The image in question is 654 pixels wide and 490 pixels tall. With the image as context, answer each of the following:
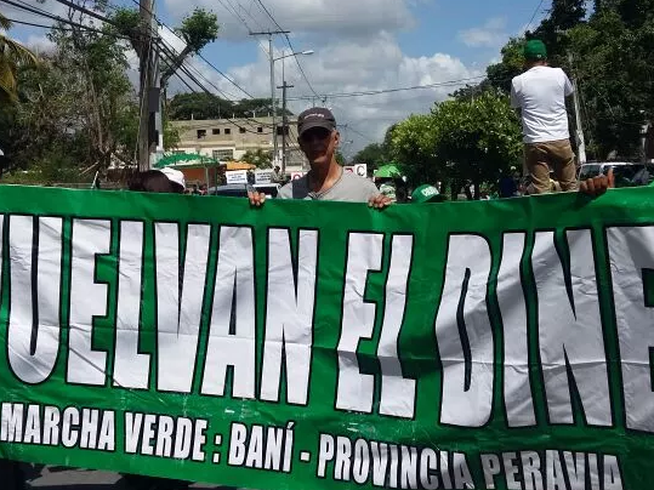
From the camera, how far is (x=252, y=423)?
4.42 m

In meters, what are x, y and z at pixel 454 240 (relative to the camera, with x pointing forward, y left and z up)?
(4.23, -0.56, 0.02)

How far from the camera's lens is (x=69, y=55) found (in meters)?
34.5

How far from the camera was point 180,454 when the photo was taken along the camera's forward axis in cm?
449

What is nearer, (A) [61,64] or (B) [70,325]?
(B) [70,325]

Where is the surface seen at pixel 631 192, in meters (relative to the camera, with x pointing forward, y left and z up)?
(3.83, -1.22, 0.21)

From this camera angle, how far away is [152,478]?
5.19 m

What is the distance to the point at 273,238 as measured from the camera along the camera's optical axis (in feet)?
14.7

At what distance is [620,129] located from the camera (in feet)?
135

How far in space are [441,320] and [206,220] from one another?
121 centimetres

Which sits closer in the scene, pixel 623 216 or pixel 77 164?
pixel 623 216

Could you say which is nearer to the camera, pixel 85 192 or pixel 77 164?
pixel 85 192

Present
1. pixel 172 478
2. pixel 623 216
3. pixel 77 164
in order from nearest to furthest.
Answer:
pixel 623 216
pixel 172 478
pixel 77 164

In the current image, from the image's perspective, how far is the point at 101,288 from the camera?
462 cm

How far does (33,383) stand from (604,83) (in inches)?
1438

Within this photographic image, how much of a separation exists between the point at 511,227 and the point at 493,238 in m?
0.10

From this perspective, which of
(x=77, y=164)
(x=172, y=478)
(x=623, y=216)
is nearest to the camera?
(x=623, y=216)

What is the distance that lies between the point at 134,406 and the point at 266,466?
70 centimetres

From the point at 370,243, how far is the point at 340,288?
0.82ft

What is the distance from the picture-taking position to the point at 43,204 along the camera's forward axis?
4.67 m

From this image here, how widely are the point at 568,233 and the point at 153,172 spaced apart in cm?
282

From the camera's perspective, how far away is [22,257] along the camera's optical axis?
15.4ft

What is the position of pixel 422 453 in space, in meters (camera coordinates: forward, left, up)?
(4.21, -0.42, -0.91)
